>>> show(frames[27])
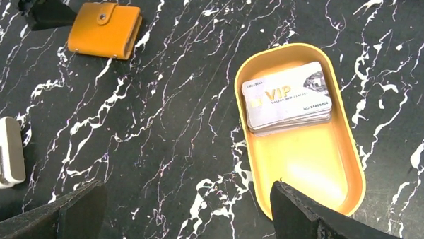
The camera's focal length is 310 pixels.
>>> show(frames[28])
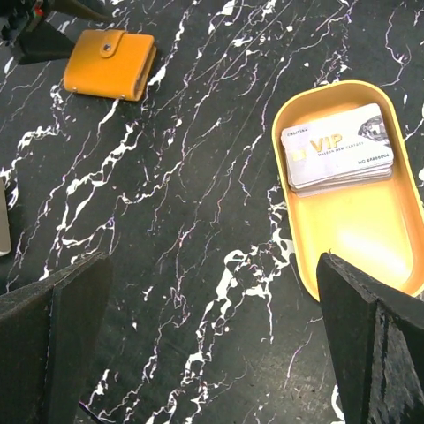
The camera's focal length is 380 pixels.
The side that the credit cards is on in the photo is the right.
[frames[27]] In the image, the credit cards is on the right.
